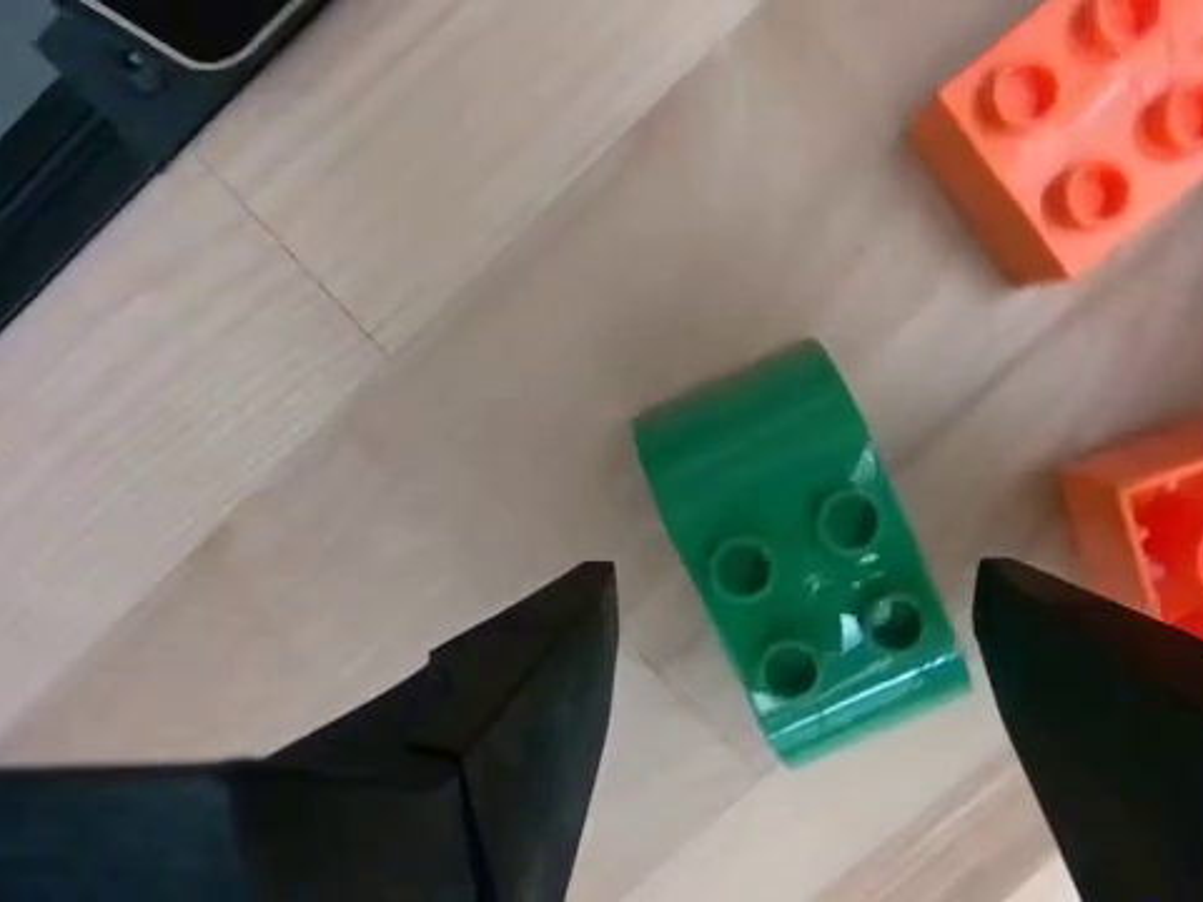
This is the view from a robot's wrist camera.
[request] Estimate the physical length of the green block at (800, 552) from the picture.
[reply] 5.4 cm
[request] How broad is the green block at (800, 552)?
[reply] 2.9 cm
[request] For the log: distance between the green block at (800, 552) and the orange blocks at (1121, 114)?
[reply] 7.3 cm
